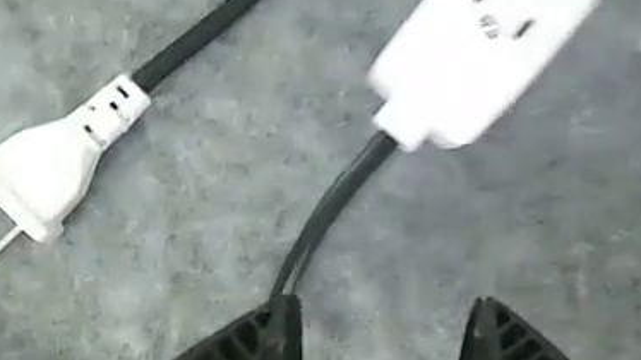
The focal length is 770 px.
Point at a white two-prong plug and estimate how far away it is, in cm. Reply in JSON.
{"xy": [36, 174], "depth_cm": 16.4}
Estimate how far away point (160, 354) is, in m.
0.177
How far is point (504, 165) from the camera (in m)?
0.193
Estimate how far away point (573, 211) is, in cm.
19.5
